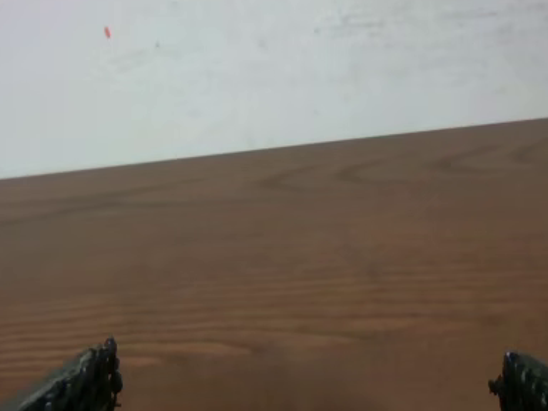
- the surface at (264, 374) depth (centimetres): 31
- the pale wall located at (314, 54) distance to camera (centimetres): 58
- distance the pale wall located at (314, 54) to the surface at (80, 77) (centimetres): 29
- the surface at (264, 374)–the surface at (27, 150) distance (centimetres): 50
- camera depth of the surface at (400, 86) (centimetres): 59
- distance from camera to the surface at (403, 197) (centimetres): 47
